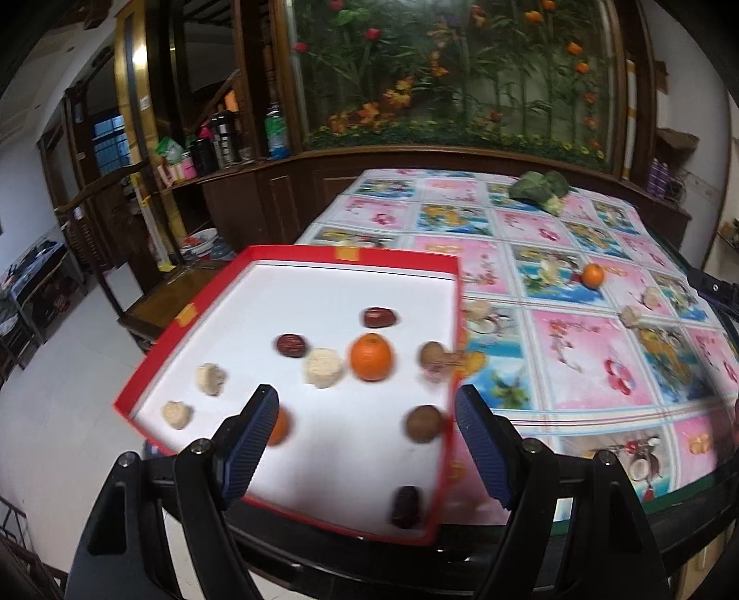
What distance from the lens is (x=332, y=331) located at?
0.830 feet

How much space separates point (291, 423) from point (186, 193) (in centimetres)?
213.7

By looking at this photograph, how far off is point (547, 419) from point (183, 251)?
1.945 meters

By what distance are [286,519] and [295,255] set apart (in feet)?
0.933

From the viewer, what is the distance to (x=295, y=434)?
0.581 feet

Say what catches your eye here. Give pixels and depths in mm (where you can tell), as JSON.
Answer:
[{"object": "wooden chair", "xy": [153, 305], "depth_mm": 815}, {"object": "white floor", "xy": [56, 416]}, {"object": "flowered mural", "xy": [462, 69]}]

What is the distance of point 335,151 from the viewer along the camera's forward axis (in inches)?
50.00

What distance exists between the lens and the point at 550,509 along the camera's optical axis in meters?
0.045

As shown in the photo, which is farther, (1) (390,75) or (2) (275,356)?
(1) (390,75)

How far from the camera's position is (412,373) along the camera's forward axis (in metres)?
0.211

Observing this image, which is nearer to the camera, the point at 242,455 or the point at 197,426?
the point at 242,455

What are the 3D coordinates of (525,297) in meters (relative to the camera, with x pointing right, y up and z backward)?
(0.181, 0.018, -0.289)

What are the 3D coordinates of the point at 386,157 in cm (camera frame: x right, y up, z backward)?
(9.6, 76.0, -125.3)

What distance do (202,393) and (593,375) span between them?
348 millimetres

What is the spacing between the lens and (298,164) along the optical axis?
1351mm

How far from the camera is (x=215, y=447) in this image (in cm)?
6.8

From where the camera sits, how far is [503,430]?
0.080 meters

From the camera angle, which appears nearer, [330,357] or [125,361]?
[330,357]
